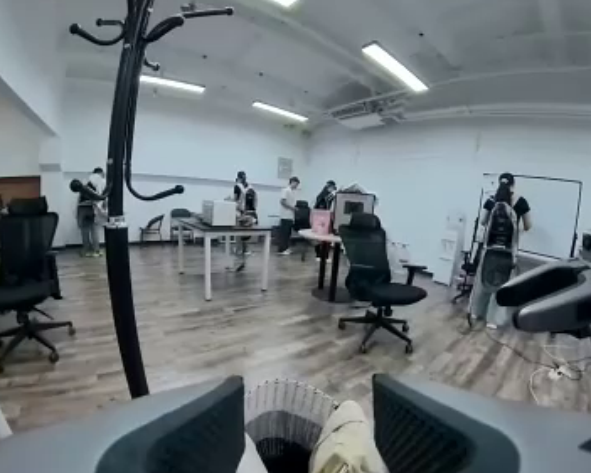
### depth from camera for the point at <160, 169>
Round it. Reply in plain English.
In camera coordinates, the point at <160, 169> has a depth of 476 centimetres.

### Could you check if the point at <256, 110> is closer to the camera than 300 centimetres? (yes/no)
no

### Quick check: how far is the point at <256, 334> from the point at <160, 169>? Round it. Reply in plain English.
A straight line from the point at <256, 334> to the point at <160, 169> would be 430 centimetres long.

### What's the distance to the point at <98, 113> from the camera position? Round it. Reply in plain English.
Seen from the camera, the point at <98, 113> lies at a depth of 385 centimetres.

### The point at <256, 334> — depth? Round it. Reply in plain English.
Seen from the camera, the point at <256, 334> lies at a depth of 191 centimetres.

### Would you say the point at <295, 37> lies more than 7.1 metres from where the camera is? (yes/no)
no

